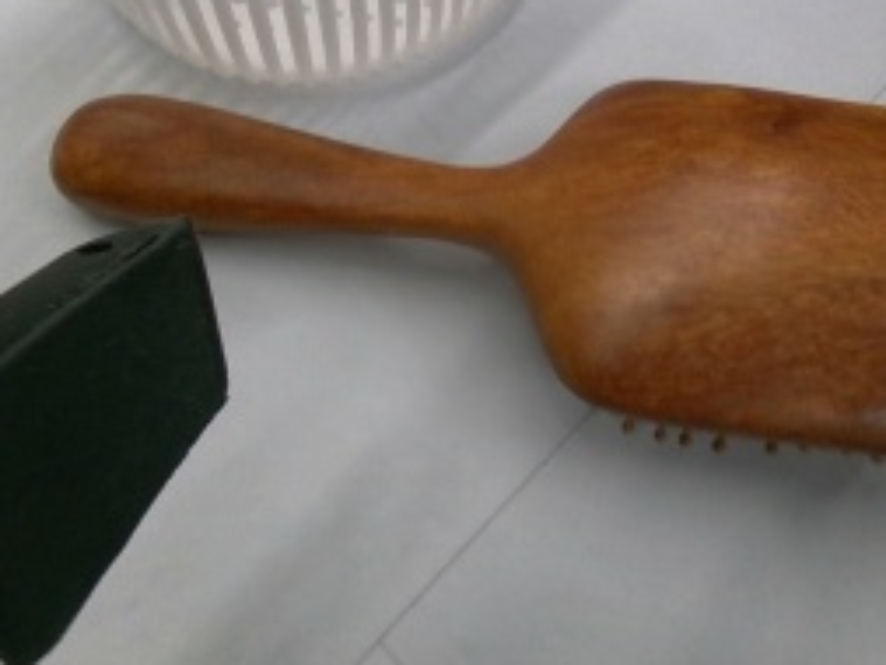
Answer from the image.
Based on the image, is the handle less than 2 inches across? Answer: yes
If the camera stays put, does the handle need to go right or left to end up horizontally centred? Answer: right
